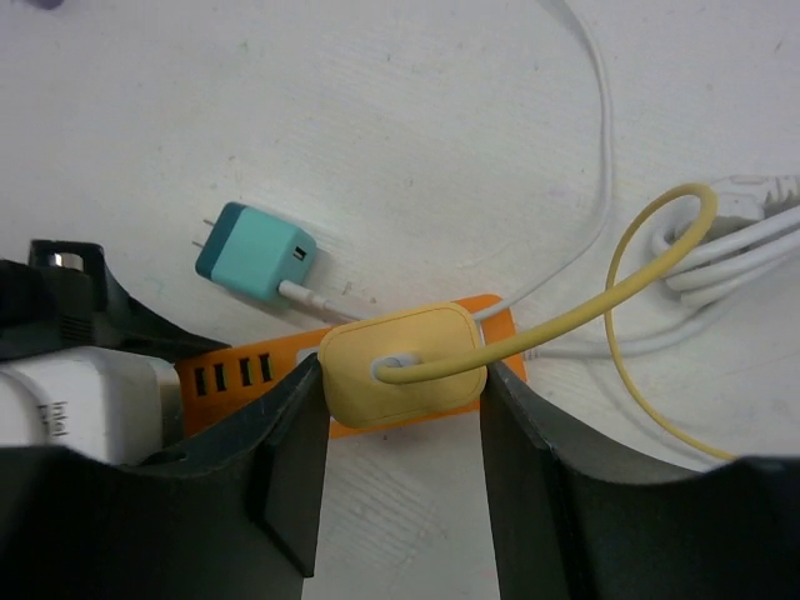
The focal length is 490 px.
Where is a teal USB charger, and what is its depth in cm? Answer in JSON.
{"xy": [254, 250], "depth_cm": 23.0}
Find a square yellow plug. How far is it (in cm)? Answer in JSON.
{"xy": [434, 331], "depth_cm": 13.6}
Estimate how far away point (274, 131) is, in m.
0.274
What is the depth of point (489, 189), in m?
0.256
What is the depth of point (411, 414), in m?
0.136
